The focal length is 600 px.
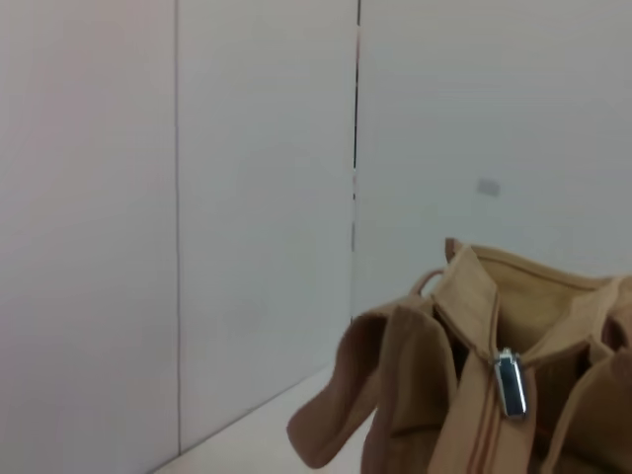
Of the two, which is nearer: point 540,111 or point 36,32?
point 36,32

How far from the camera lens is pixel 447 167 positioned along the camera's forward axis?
35.25 inches

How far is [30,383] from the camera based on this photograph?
1.513 ft

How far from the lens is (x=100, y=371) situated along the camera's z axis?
1.716ft

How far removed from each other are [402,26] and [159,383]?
617 mm

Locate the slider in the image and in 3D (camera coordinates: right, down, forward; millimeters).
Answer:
[508, 385], at (79, 58, 241)

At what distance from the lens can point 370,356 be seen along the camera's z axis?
285 mm

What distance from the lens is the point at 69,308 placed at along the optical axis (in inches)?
19.21

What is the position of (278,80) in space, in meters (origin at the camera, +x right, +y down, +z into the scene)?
(-0.037, -0.196, 0.739)

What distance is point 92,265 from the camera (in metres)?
0.505

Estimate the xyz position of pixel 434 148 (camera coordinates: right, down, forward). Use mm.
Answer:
(186, -136, 901)

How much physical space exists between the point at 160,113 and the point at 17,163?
0.159 metres

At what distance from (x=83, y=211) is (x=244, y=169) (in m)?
0.235

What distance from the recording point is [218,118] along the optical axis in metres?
0.642

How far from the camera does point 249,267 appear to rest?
0.717 m

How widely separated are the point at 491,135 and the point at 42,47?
2.026ft

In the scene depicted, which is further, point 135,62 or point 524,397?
point 135,62

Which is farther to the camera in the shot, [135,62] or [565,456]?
[135,62]
